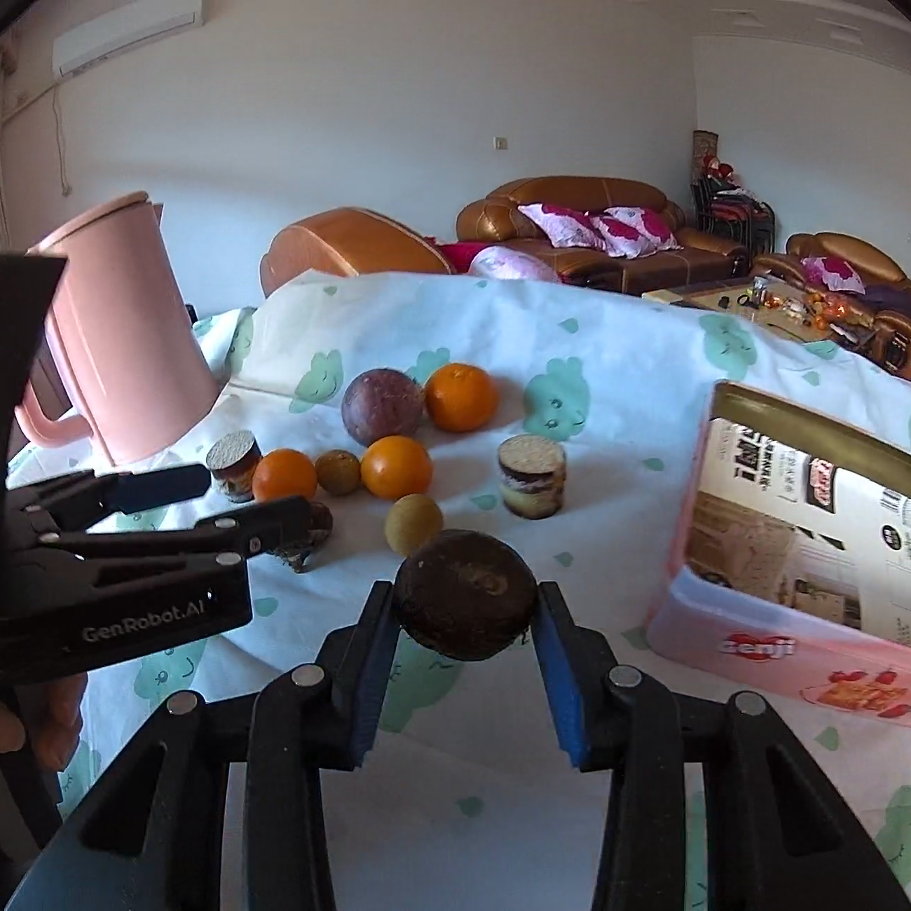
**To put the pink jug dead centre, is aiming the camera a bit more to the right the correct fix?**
No.

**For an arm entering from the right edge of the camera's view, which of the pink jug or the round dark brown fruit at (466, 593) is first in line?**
The round dark brown fruit.

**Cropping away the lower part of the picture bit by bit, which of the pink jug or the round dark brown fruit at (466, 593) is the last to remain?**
The pink jug.

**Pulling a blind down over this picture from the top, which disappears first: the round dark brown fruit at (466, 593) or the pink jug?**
The pink jug.

